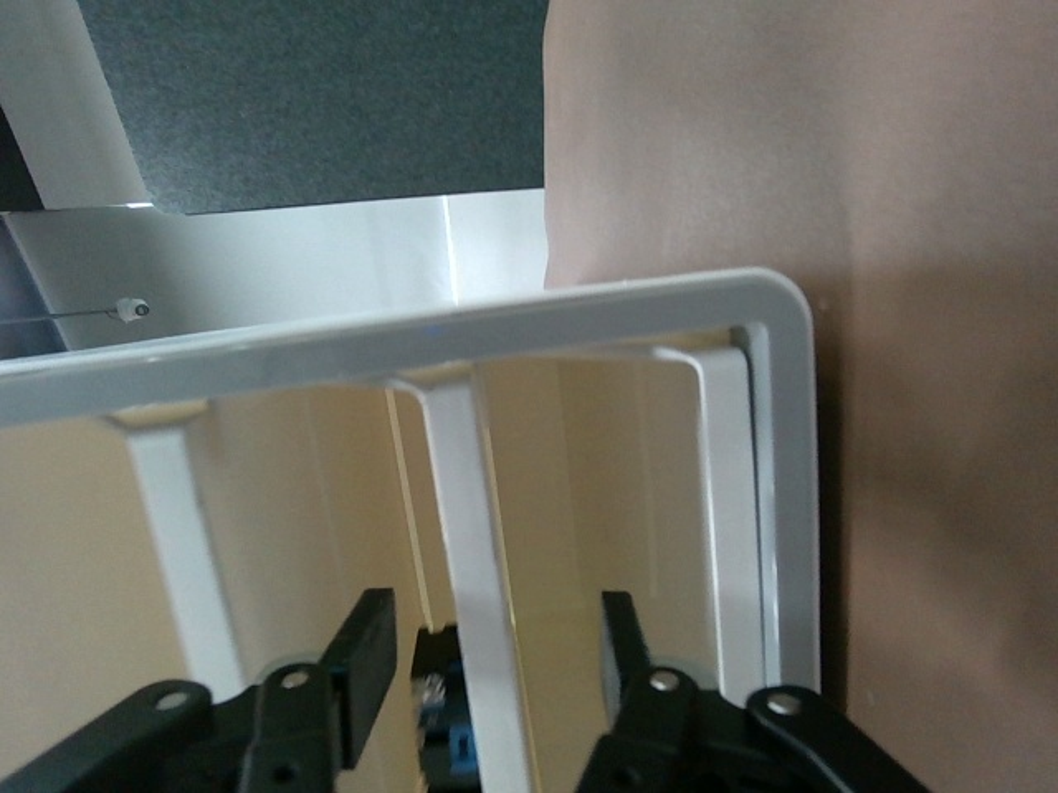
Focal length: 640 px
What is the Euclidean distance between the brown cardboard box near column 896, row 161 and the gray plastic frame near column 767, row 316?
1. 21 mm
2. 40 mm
2
